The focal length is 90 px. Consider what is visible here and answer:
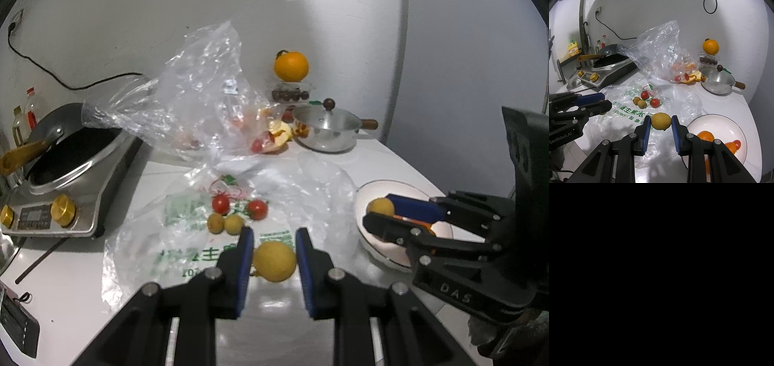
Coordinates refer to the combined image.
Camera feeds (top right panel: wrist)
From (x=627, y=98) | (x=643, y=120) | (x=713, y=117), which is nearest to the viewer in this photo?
(x=713, y=117)

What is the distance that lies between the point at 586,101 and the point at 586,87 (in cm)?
43.9

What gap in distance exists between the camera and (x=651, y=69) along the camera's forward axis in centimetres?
39.7

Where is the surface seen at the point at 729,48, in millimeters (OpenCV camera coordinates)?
(453, -289, 446)

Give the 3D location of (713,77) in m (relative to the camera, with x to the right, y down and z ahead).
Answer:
(0.238, -0.067, 0.376)

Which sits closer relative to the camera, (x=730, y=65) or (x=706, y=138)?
(x=706, y=138)

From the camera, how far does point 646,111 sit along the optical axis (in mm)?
277

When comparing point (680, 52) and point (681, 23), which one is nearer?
point (680, 52)

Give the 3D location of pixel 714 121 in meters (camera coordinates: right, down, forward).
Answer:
(0.143, 0.079, 0.211)

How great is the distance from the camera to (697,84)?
0.403 meters

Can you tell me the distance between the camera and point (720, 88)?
30.6 centimetres

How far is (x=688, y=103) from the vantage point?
235 millimetres

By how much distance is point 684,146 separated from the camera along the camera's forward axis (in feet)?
0.216

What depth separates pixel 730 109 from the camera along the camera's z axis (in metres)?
0.265

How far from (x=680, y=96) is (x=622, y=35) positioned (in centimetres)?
73.7

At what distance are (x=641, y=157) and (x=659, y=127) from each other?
0.118 m

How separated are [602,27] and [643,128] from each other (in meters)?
1.044

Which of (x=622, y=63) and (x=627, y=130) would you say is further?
(x=622, y=63)

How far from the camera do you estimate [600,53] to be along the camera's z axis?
45.9cm

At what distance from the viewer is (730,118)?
231 millimetres

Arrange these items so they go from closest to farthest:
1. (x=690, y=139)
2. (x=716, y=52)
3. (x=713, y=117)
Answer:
1. (x=690, y=139)
2. (x=713, y=117)
3. (x=716, y=52)

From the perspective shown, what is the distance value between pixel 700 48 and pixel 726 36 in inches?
8.41

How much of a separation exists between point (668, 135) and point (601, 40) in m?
1.046
